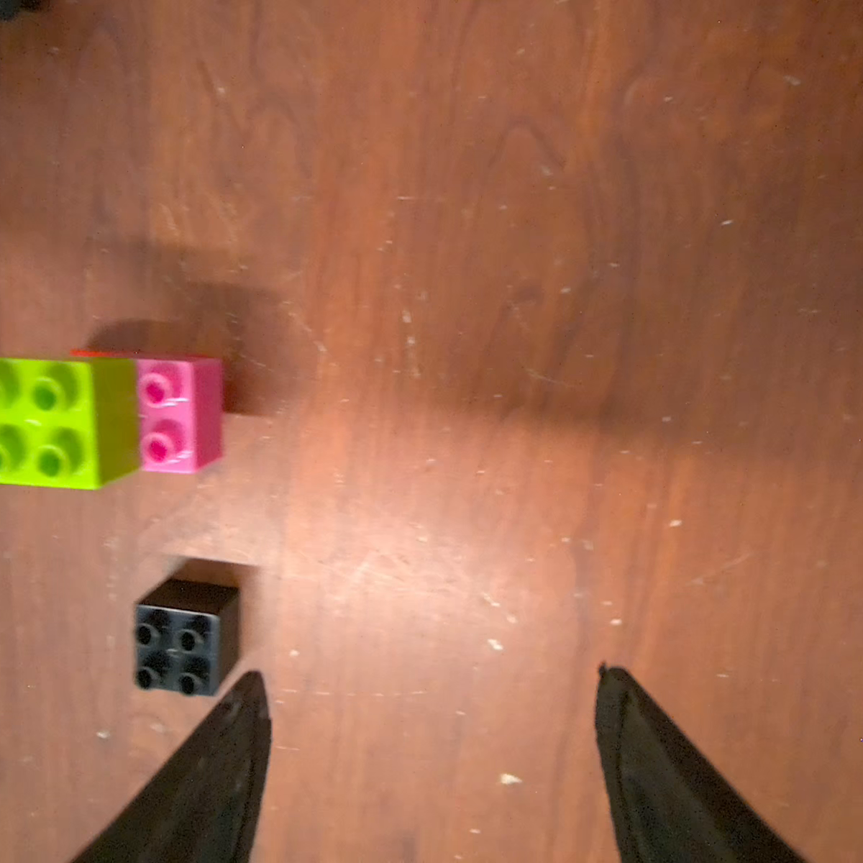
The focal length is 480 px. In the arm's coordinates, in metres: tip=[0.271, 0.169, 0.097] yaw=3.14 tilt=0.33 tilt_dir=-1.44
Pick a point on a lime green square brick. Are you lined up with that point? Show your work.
Lime green square brick: at (55, 411)
Where the gripper would land: (450, 532)
Error right in the picture ≈ -0.100 m
Error up in the picture ≈ 0.048 m
Picture right, in the arm's axes = (cos(yaw), sin(yaw)) = (cos(3.14), sin(3.14)) = (-1.000, 0.002)
Picture up, in the arm's axes = (-sin(yaw), cos(yaw)) = (-0.002, -1.000)
Move = error right × picture right + error up × picture up = -0.100 × (-1.000, 0.002) + 0.048 × (-0.002, -1.000) = (0.100, -0.048) m
New position = tip + move = (0.271, 0.169) + (0.100, -0.048) = (0.371, 0.121) m
Distance to move = √(0.100² + (-0.048)²) = 0.111 m
Lined up (within 0.02 m)? 0.111 ≥ 0.02, so no
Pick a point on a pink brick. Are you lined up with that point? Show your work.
Pink brick: at (180, 385)
Where the gripper would land: (450, 532)
Error right in the picture ≈ -0.079 m
Error up in the picture ≈ 0.053 m
Picture right, in the arm's axes = (cos(yaw), sin(yaw)) = (cos(3.14), sin(3.14)) = (-1.000, 0.002)
Picture up, in the arm's axes = (-sin(yaw), cos(yaw)) = (-0.002, -1.000)
Move = error right × picture right + error up × picture up = -0.079 × (-1.000, 0.002) + 0.053 × (-0.002, -1.000) = (0.079, -0.053) m
New position = tip + move = (0.271, 0.169) + (0.079, -0.053) = (0.350, 0.116) m
Distance to move = √(0.079² + (-0.053)²) = 0.095 m
Lined up (within 0.02 m)? 0.095 ≥ 0.02, so no
